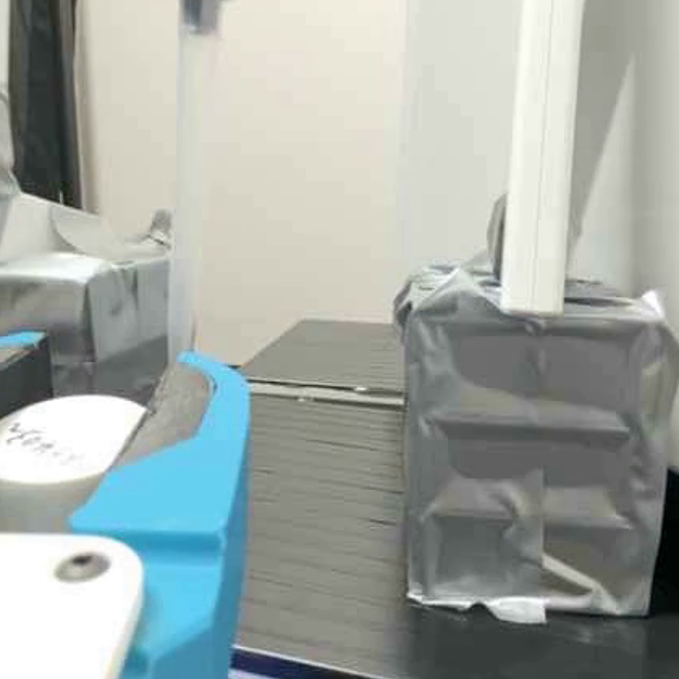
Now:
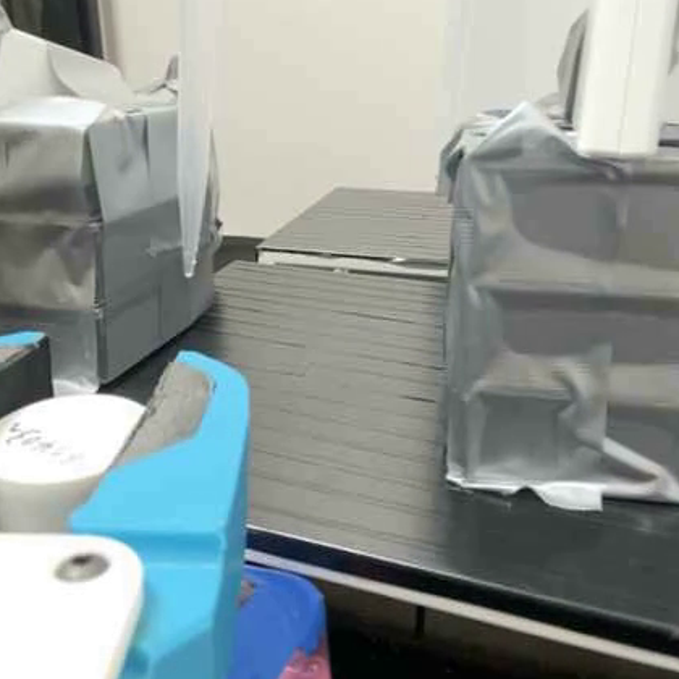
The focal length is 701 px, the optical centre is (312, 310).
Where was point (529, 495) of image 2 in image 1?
[482, 610]
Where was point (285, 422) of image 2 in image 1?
[258, 546]
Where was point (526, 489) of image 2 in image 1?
[479, 604]
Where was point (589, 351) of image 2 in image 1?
[524, 476]
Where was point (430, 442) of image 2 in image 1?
[392, 561]
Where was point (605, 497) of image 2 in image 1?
[548, 610]
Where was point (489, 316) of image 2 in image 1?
[438, 445]
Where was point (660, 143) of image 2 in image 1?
[567, 302]
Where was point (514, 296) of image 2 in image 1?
[459, 428]
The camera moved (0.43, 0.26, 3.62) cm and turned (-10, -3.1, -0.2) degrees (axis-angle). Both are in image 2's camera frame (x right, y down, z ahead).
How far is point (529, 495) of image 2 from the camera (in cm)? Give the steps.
Same point in image 1: (482, 610)
Lens distortion: small
Without the rotation = (482, 610) rotated by (10, 3.1, 0.2) degrees = (511, 478)
Parallax in x = 511 - 529 = -18 px
Pixels from centre = 511 - 312 = 199 px
Depth = (focal length × move right - pixels from centre × move ahead) / parallax = (701 × 0.43 - 199 × 3.62) / (-18) = (301.43 - 720.38) / (-18) = -418.95 / (-18) = 23.3 cm
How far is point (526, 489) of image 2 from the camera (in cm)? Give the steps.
Same point in image 1: (479, 604)
Lens distortion: small
Without the rotation = (479, 604) rotated by (10, 3.1, 0.2) degrees = (509, 472)
Parallax in x = 509 - 526 = -17 px
Pixels from centre = 509 - 312 = 197 px
Depth = (focal length × move right - pixels from centre × move ahead) / parallax = (701 × 0.43 - 197 × 3.62) / (-17) = (301.43 - 713.14) / (-17) = -411.71 / (-17) = 24.2 cm
